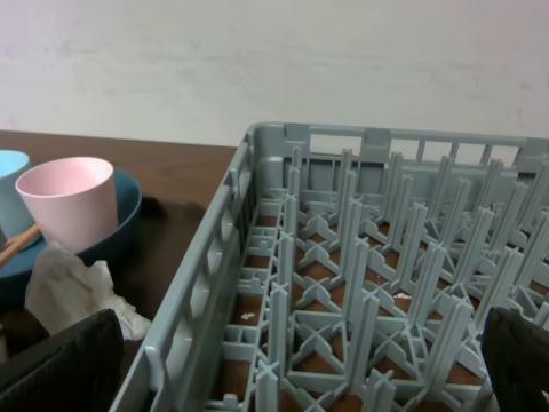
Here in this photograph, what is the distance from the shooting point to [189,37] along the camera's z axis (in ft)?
1.81

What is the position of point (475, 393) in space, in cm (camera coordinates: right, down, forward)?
(13.3, 12.4, 23.8)

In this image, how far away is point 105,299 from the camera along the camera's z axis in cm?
28.8

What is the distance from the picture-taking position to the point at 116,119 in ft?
2.10

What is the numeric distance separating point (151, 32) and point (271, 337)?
500 millimetres

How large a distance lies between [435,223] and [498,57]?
0.28m

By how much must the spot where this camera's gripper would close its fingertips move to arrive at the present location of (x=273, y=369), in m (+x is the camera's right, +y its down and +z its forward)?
(-0.005, 0.043, 0.081)

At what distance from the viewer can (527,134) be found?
1.789 feet

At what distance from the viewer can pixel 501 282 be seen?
26.2cm

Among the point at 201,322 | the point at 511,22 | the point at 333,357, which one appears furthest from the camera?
the point at 511,22

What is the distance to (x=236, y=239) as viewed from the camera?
31.9cm

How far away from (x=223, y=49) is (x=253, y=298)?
1.282 feet

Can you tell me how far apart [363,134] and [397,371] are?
259mm

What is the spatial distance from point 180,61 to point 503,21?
0.46 metres

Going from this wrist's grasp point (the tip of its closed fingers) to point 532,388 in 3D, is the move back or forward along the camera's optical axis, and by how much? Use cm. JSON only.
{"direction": "back", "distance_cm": 1.8}

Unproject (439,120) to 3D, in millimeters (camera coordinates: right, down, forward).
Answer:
(254, -131, 556)

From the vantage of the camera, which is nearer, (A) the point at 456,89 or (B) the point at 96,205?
(B) the point at 96,205

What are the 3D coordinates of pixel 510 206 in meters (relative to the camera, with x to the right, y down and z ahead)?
(0.229, 0.001, 0.345)

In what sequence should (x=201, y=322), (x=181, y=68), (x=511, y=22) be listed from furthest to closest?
(x=181, y=68) > (x=511, y=22) > (x=201, y=322)

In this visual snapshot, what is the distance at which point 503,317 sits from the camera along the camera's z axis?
3.33 inches

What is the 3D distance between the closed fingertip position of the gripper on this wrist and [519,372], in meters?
0.05

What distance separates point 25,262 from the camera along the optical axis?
363 millimetres

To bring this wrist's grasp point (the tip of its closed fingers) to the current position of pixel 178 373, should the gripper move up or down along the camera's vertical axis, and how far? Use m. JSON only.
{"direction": "down", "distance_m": 0.053}

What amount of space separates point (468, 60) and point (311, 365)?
1.548 ft

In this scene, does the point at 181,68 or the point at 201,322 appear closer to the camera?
the point at 201,322

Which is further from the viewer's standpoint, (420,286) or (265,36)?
(265,36)

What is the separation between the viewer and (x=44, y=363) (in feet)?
0.23
